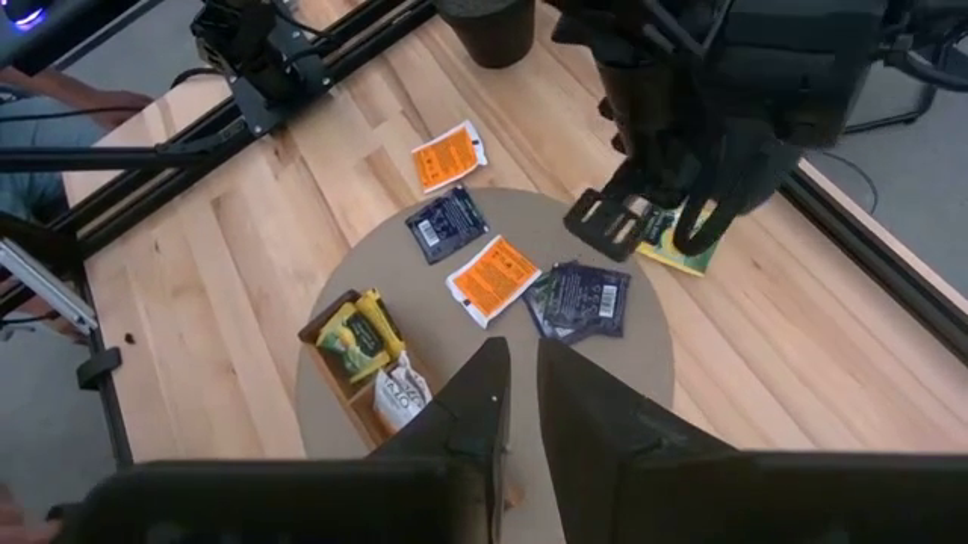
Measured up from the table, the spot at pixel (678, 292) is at 0 millimetres.
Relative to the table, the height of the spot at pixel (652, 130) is 202 millimetres.
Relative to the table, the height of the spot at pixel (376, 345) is 61 millimetres.
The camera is 469 millimetres above the table.
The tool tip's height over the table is 360 millimetres.
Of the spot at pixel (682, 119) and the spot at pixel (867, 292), the spot at pixel (867, 292) is lower.
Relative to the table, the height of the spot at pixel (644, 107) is 223 millimetres.
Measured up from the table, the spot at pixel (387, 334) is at 67 millimetres.
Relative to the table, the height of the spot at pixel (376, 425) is 32 millimetres.
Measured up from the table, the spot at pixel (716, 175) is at 177 millimetres.
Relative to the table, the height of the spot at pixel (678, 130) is 198 millimetres.
